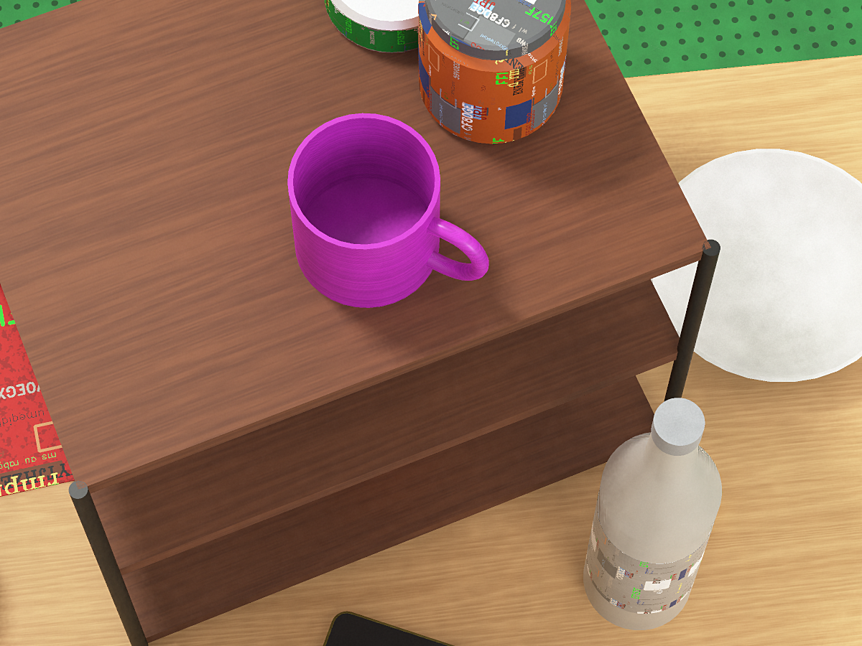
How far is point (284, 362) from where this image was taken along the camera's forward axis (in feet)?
4.539

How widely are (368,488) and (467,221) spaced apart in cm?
32.0

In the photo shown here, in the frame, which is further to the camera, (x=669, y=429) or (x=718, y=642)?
(x=718, y=642)

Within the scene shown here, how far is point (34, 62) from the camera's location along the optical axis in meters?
1.463

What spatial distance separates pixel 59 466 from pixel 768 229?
547 millimetres

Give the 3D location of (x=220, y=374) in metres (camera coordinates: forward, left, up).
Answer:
(1.381, 0.122, -0.030)

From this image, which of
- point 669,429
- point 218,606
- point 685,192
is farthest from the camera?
point 685,192

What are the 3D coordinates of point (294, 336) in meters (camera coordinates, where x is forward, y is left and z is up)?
(1.390, 0.079, -0.008)

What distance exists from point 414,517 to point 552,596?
0.111m

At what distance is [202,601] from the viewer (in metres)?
1.646

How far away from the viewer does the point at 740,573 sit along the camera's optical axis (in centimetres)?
166.9

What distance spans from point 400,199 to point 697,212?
0.404 meters

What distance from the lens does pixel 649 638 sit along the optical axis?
5.414 feet

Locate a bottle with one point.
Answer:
[652,520]

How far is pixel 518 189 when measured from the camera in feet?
4.688

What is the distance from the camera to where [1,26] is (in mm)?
2809

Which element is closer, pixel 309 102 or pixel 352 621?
pixel 309 102

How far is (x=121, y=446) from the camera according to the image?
4.471 ft
